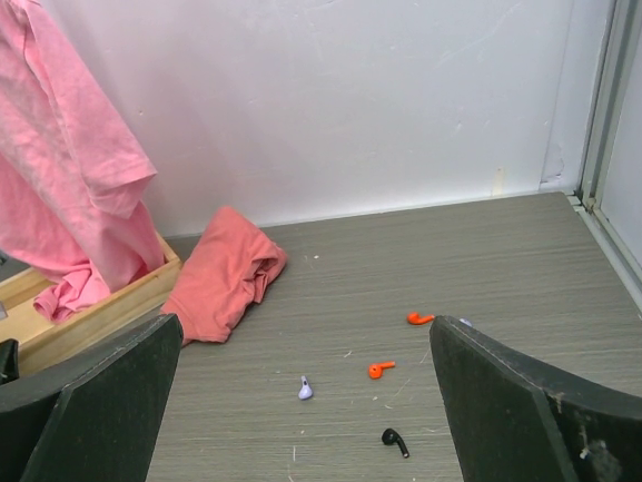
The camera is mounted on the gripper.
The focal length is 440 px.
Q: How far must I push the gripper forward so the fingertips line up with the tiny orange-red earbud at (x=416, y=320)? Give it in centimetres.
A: 22.2
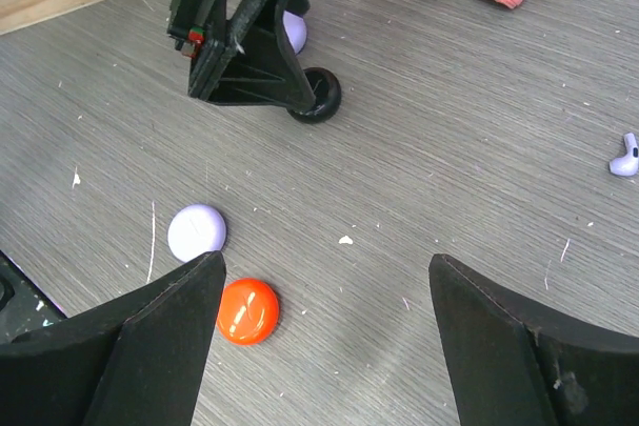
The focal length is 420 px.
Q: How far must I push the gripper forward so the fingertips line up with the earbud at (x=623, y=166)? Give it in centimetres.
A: 11.7
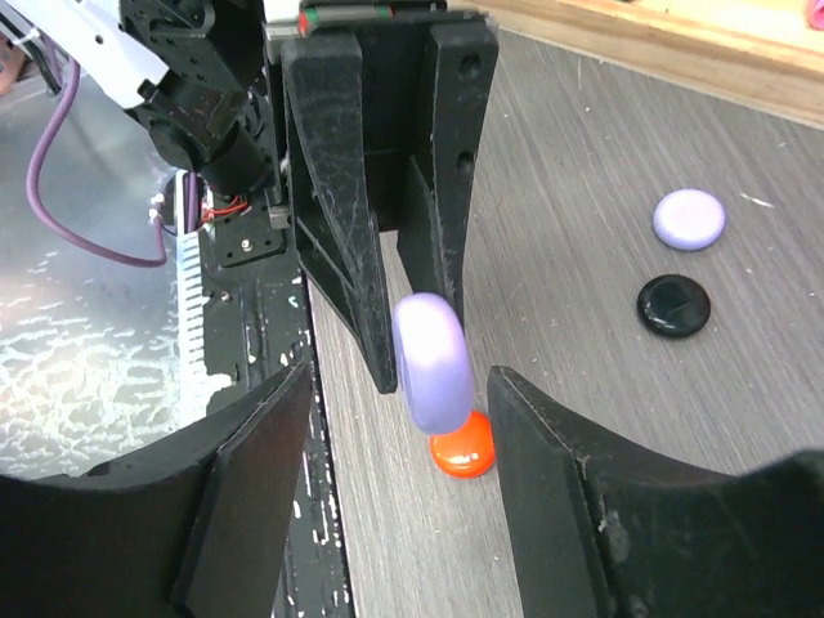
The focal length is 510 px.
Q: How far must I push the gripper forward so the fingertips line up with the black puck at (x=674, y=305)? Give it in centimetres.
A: 15.3
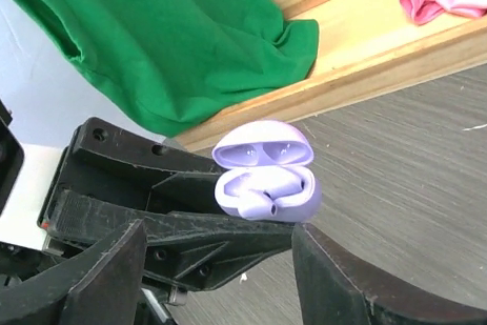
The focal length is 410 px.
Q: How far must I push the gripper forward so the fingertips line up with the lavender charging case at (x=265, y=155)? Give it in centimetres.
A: 4.8
